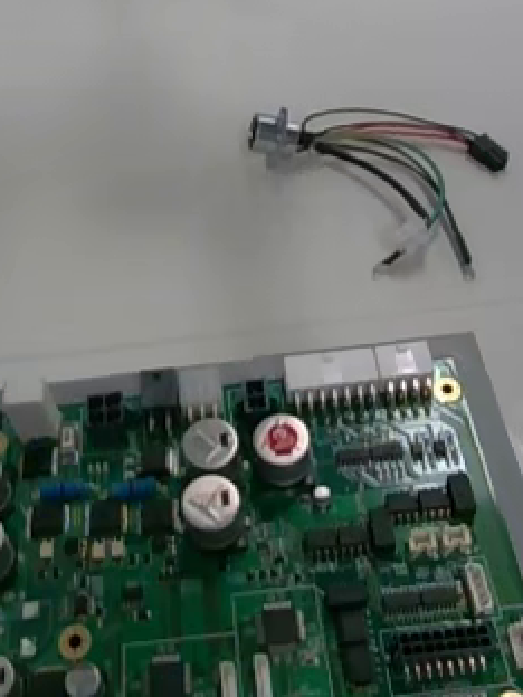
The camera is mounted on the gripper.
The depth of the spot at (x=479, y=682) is 25.4 cm.
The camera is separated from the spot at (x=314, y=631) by 26.5 cm.
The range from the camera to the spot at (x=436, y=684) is 25.4 cm.
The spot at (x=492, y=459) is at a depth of 29.0 cm.
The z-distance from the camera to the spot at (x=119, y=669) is 26.1 cm.
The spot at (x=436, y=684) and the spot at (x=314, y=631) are 3.6 cm apart.
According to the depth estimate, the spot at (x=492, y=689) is 25.3 cm from the camera.
